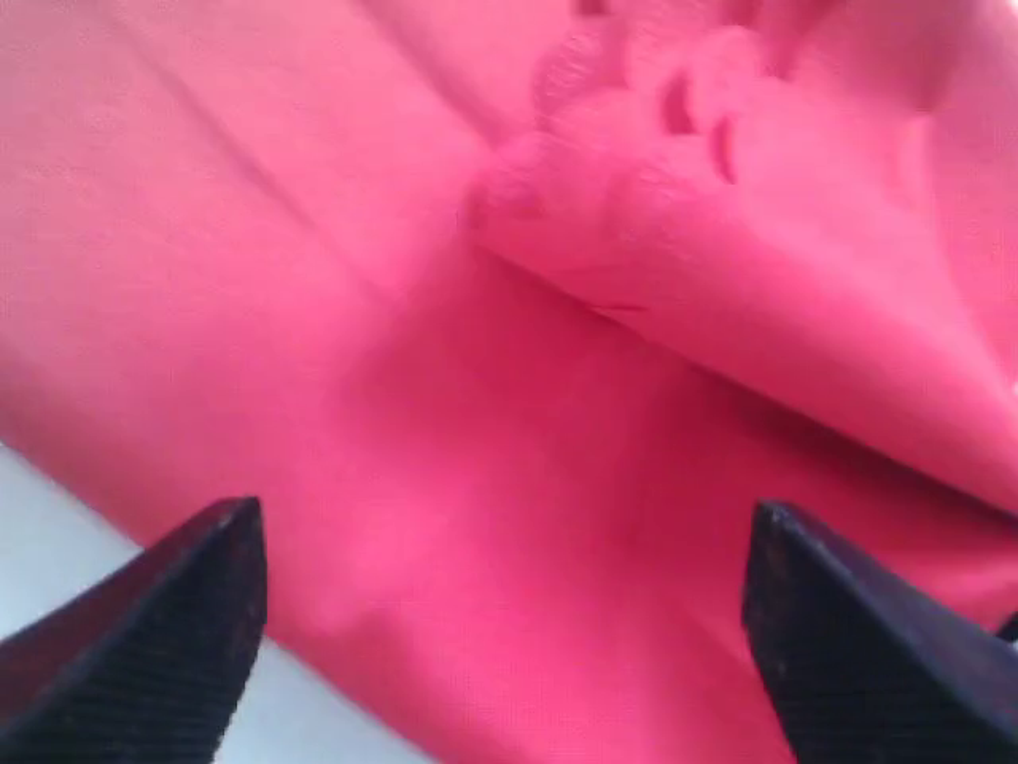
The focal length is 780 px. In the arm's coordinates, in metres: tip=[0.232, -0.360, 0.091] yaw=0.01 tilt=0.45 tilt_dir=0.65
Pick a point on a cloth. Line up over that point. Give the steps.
Cloth: at (277, 207)
Where the gripper would land: (385, 436)
Gap right in the picture: about -0.025 m
Gap up in the picture: about 0.059 m
Picture right, in the arm's axes = (cos(yaw), sin(yaw)) = (cos(0.01), sin(0.01)) = (1.000, 0.010)
Picture up, in the arm's axes = (-sin(yaw), cos(yaw)) = (-0.010, 1.000)
Move = gap right * picture right + gap up * picture up = -0.025 * (1.000, 0.010) + 0.059 * (-0.010, 1.000) = (-0.026, 0.059) m
Goal = tip + move = (0.232, -0.360) + (-0.026, 0.059) = (0.206, -0.301) m
Distance to move = sqrt((-0.026)^2 + 0.059^2) = 0.064 m
Lined up to begin with (within 0.02 m)? 0.064 >= 0.02, so no
